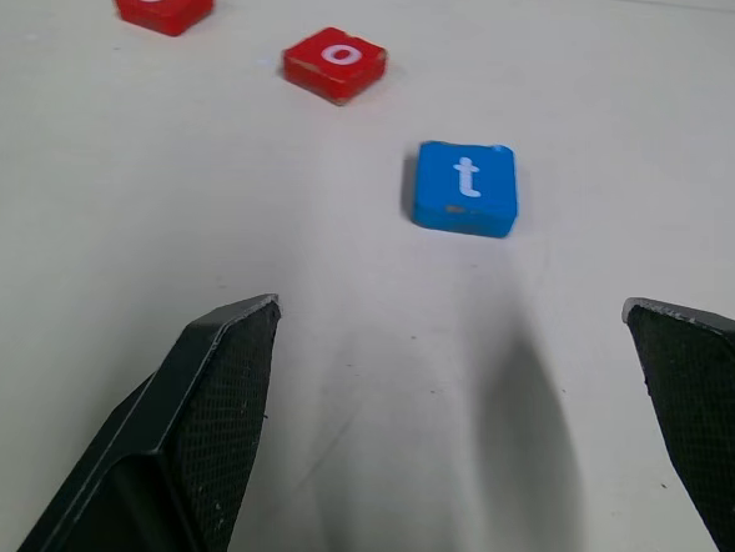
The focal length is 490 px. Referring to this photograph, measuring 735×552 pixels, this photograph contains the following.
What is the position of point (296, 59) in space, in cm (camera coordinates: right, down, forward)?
(-2.6, -7.8, 17.8)

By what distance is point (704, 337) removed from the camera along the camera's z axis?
75mm

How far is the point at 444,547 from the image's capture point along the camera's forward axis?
98 millimetres

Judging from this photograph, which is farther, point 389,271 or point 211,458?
point 389,271

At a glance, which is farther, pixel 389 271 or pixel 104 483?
pixel 389 271

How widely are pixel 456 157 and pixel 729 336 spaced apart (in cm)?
9.4

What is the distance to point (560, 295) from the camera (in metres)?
0.137

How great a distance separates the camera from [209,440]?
68 millimetres

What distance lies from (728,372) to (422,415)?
2.41 inches

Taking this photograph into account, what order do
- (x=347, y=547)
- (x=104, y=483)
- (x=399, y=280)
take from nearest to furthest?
(x=104, y=483)
(x=347, y=547)
(x=399, y=280)

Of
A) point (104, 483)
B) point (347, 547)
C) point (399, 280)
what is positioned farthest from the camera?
point (399, 280)

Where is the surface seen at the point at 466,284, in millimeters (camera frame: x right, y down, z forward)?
(27, 2, 137)

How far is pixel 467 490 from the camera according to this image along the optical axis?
0.344ft

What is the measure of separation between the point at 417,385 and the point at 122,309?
7.6 centimetres

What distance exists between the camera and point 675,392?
0.274 feet

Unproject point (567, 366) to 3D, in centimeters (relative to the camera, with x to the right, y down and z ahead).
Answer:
(5.0, 2.3, 12.3)

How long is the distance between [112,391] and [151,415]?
0.060 meters

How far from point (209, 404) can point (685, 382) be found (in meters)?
0.075

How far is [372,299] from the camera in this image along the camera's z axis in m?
0.131

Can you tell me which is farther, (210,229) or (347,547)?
(210,229)

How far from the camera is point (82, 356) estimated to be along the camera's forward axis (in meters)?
0.116

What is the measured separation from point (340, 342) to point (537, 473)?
5.4 centimetres

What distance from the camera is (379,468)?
0.106 m
